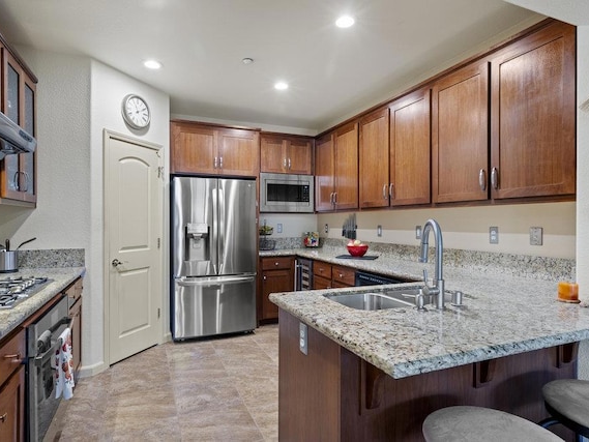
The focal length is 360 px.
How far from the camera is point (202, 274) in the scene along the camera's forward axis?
3753mm

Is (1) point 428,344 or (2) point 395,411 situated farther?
(2) point 395,411

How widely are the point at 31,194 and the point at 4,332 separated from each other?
1728mm

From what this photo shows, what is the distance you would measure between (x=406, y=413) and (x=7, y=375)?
1512mm

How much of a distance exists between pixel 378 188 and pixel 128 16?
235 cm

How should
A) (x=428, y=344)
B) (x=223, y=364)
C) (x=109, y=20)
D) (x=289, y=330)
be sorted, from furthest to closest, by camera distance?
(x=223, y=364)
(x=109, y=20)
(x=289, y=330)
(x=428, y=344)

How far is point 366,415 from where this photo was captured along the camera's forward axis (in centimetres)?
127

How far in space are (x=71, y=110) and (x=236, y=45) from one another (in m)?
1.43

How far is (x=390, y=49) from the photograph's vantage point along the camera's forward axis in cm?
277

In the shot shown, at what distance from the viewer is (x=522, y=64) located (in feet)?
6.86

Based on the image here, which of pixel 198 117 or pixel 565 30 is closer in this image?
pixel 565 30

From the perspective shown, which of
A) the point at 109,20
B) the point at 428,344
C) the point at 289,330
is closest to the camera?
the point at 428,344

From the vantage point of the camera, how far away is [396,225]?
3.68 metres

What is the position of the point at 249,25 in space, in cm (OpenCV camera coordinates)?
(-30, -132, 243)

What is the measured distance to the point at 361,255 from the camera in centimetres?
364

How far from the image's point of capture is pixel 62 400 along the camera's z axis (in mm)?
2416

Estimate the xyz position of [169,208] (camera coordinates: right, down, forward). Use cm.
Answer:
(-130, -13, 374)

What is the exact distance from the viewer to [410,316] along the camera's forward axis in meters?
1.37

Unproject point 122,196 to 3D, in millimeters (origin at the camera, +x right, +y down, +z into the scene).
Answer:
(-1546, -223, 3224)

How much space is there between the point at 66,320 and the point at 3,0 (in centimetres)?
197

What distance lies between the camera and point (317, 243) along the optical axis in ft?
15.9

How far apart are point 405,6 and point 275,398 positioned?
8.95ft

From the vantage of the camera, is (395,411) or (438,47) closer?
(395,411)
